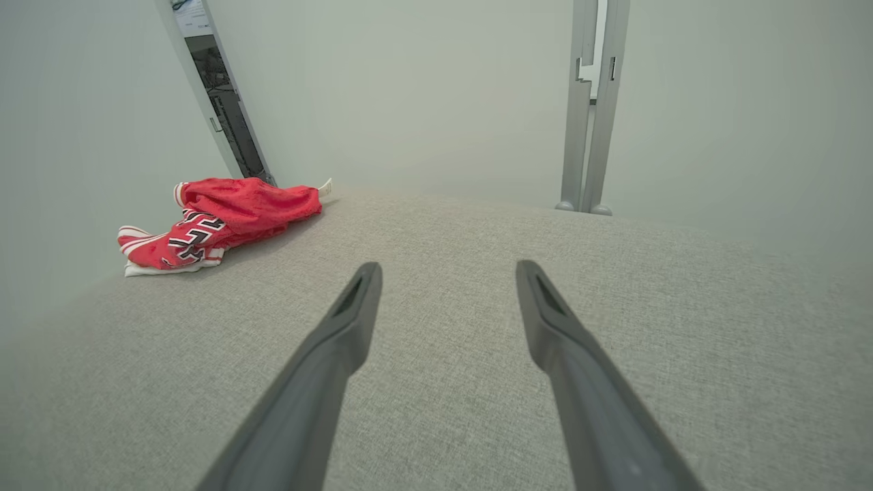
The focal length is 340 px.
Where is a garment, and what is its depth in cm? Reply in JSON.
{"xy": [237, 210], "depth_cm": 36.0}
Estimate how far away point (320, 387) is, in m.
0.067
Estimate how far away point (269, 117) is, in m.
1.014
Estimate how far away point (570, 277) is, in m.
0.275
